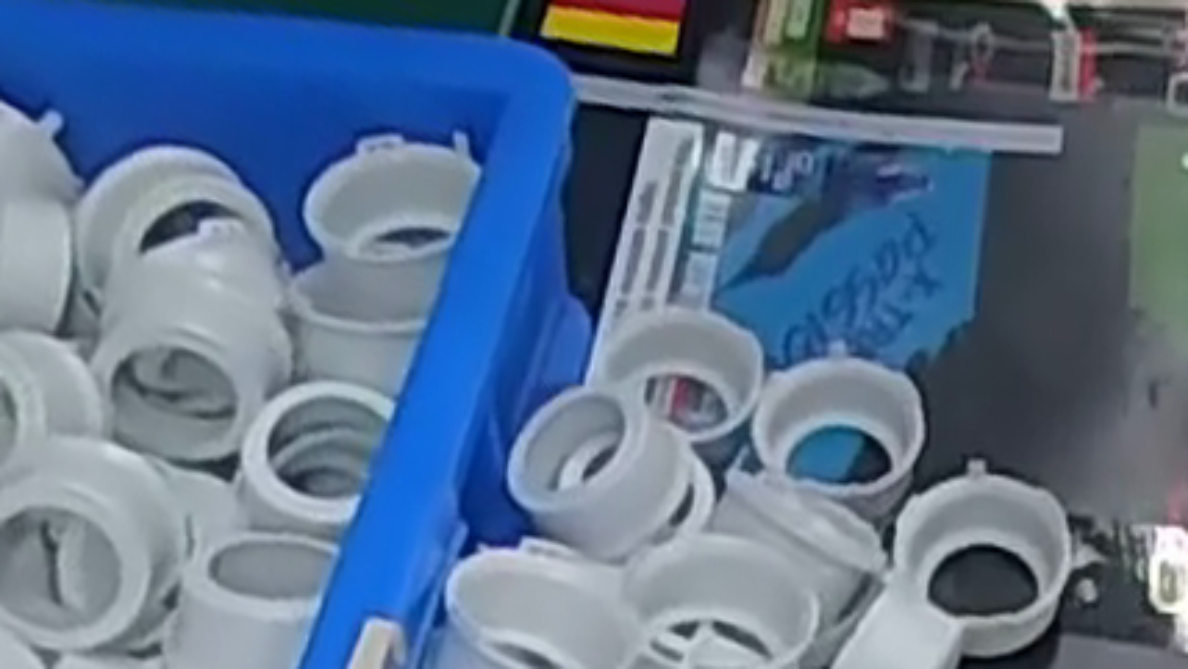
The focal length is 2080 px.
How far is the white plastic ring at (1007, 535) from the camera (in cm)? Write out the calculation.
Opposite edges: (980, 466), (980, 659)
Real span ≈ 6.0 cm
Span in pixels = 659 - 466 = 193 px
Distance = focal length * real span / span in pixels = 2080 * 6.0 / 193 = 64.7 cm
